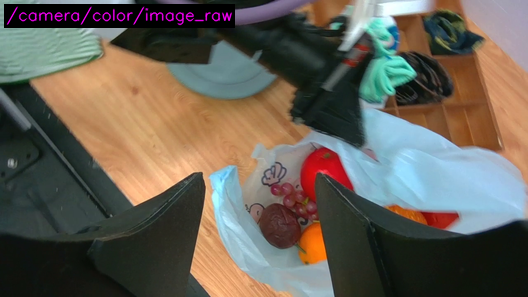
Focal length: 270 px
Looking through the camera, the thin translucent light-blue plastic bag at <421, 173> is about 210 millimeters away.
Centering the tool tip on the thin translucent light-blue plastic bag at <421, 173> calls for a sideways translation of 129 millimeters right.
